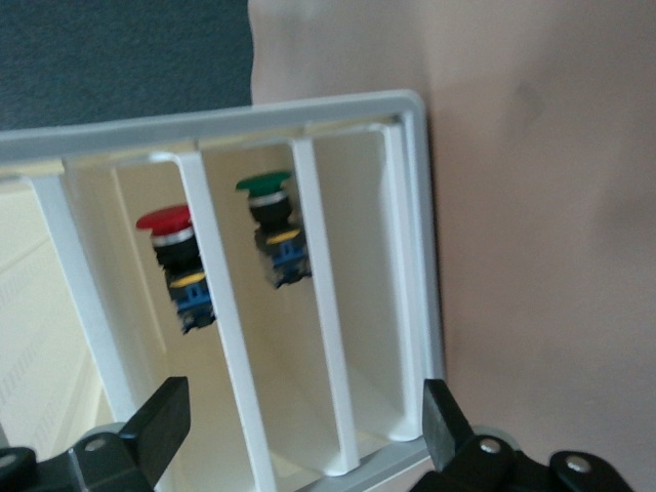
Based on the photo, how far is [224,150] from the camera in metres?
0.225

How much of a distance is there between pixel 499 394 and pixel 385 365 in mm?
118

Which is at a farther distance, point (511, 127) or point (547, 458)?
point (547, 458)

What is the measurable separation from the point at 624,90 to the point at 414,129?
128mm

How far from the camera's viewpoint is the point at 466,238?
0.262 metres

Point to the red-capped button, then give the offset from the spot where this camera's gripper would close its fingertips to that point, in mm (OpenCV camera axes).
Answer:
(177, 263), offset (-87, -54, 87)

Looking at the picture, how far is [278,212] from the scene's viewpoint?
274 mm

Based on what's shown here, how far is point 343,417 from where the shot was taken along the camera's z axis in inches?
11.48

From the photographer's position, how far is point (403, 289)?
0.305 meters

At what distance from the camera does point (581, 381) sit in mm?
206

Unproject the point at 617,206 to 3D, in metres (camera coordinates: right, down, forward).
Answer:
(0.125, -0.019, 0.172)

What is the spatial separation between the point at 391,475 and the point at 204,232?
0.236m

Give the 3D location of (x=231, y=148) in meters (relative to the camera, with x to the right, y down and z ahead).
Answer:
(-0.057, -0.058, 0.225)

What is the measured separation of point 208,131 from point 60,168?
7.2 centimetres

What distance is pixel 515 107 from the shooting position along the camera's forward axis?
0.678ft

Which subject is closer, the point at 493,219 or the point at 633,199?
the point at 633,199

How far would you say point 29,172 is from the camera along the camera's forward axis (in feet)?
0.607

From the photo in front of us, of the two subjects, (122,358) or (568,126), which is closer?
(568,126)
